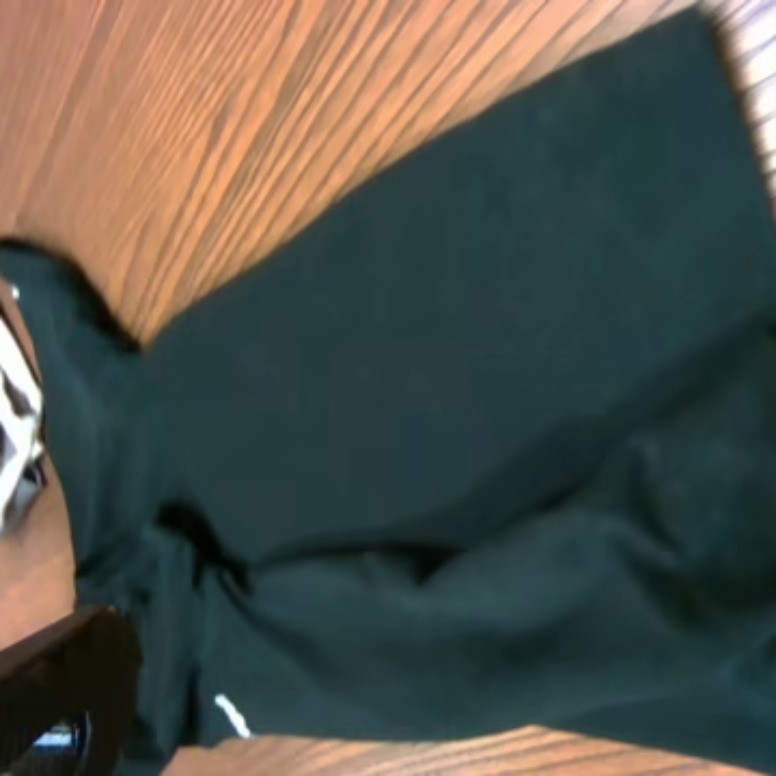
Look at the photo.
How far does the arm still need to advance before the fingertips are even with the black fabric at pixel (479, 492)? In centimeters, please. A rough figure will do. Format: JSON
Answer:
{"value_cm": 18}
